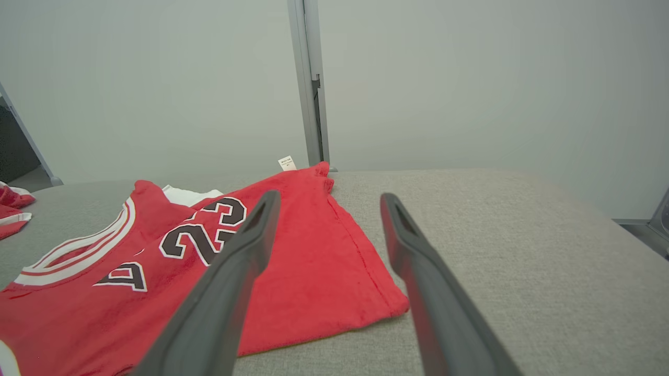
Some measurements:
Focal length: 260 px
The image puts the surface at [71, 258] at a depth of 25.7 centimeters.
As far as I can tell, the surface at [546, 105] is 60.6 centimeters from the camera.
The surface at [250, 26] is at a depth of 59.9 centimeters.
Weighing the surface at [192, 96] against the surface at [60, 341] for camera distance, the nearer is the surface at [60, 341].
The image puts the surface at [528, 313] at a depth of 19.3 centimeters.
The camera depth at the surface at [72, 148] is 82.2 centimeters.
